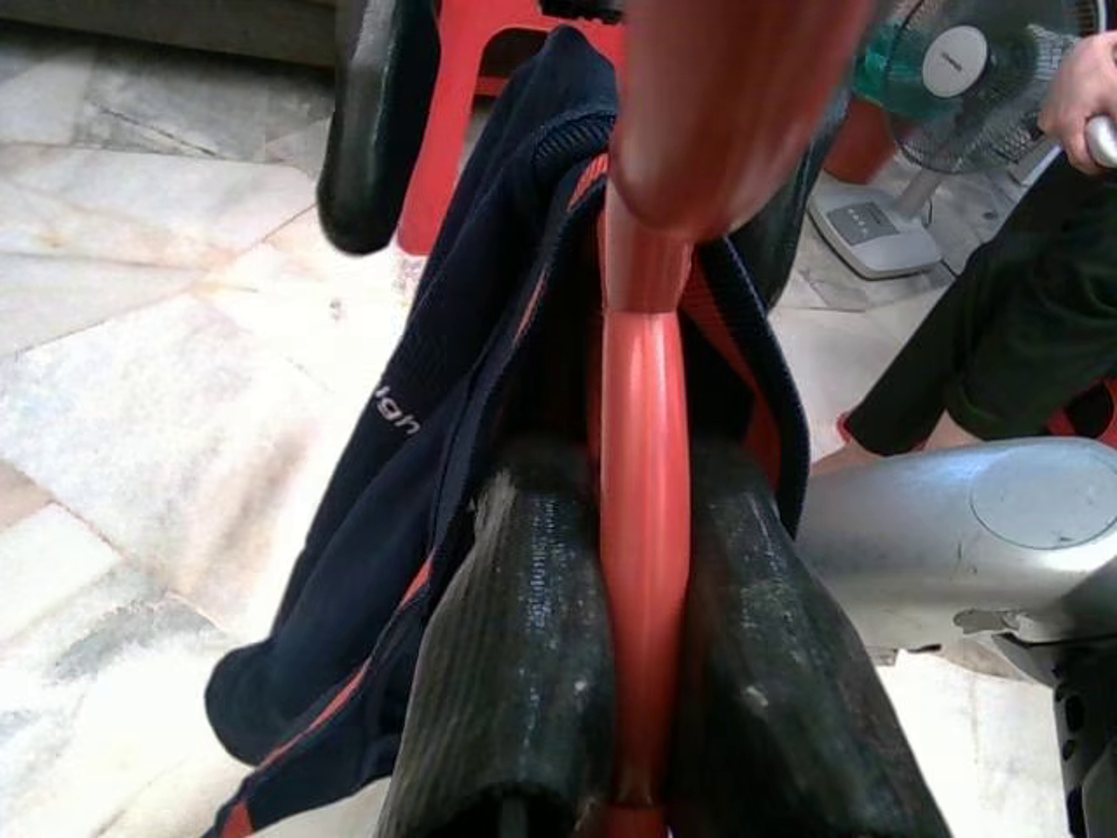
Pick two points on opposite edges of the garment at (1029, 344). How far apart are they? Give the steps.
True span ≈ 19.5 cm
Edge pixels: (953, 286), (1086, 388)
Apparent span = √((1086 - 953)² + (388 - 286)²) = 168 px
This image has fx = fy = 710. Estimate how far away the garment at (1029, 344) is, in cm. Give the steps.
Distance = focal length · true span / apparent span = 710 · 19.5 / 168 = 82.4 cm
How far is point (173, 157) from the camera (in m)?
1.16
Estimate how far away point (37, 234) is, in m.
1.01
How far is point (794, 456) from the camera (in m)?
0.09
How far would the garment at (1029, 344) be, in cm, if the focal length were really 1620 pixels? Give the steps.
Distance = focal length · true span / apparent span = 1620 · 19.5 / 168 = 188.0 cm
